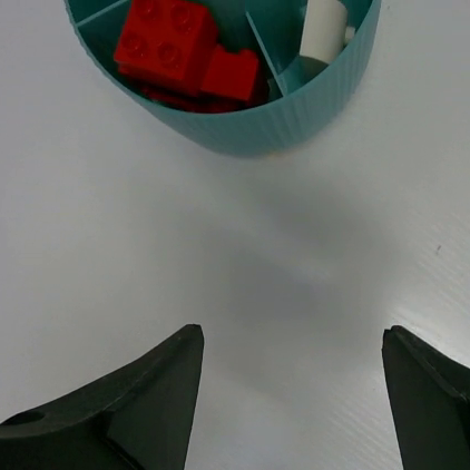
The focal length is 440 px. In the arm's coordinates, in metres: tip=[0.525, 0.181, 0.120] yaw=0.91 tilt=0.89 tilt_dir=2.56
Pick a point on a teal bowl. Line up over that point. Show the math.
Teal bowl: at (265, 26)
Going straight down, the gripper lands at: (313, 311)
Gap right in the picture ~ -0.018 m
Gap up in the picture ~ 0.138 m
Picture right, in the arm's axes = (cos(yaw), sin(yaw)) = (cos(0.91), sin(0.91)) = (0.614, 0.790)
Picture up, in the arm's axes = (-sin(yaw), cos(yaw)) = (-0.790, 0.614)
Move = gap right * picture right + gap up * picture up = -0.018 * (0.614, 0.790) + 0.138 * (-0.790, 0.614) = (-0.120, 0.071) m
New position = tip + move = (0.525, 0.181) + (-0.120, 0.071) = (0.405, 0.252) m
Length of the move = sqrt((-0.120)**2 + 0.071**2) = 0.139 m
Already lined up (within 0.02 m)? 0.139 >= 0.02, so no
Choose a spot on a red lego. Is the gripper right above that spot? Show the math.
Red lego: at (169, 38)
Going straight down, the gripper lands at: (313, 311)
Gap right in the picture ~ -0.053 m
Gap up in the picture ~ 0.119 m
Picture right, in the arm's axes = (cos(yaw), sin(yaw)) = (cos(0.91), sin(0.91)) = (0.614, 0.790)
Picture up, in the arm's axes = (-sin(yaw), cos(yaw)) = (-0.790, 0.614)
Move = gap right * picture right + gap up * picture up = -0.053 * (0.614, 0.790) + 0.119 * (-0.790, 0.614) = (-0.127, 0.031) m
New position = tip + move = (0.525, 0.181) + (-0.127, 0.031) = (0.398, 0.212) m
Length of the move = sqrt((-0.127)**2 + 0.031**2) = 0.131 m
Lined up (within 0.02 m)? 0.131 >= 0.02, so no
